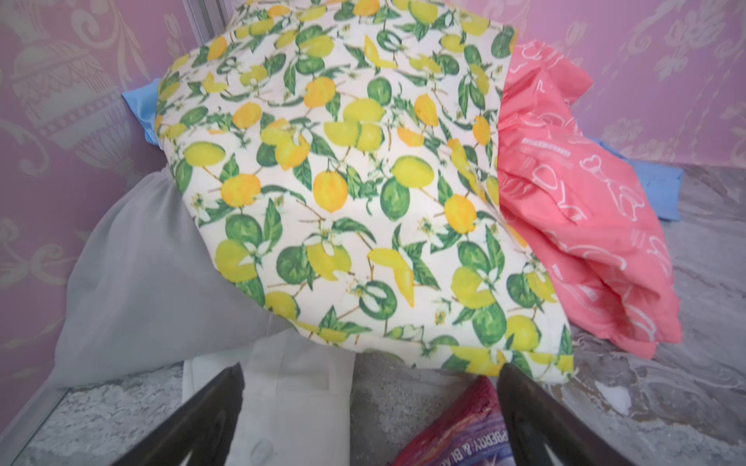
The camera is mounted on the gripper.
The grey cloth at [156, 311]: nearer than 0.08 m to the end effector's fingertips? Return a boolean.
False

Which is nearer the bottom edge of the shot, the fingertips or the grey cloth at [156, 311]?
The fingertips

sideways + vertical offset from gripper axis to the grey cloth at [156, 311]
Left 0.141 m, then down 0.037 m

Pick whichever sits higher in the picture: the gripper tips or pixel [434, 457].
The gripper tips

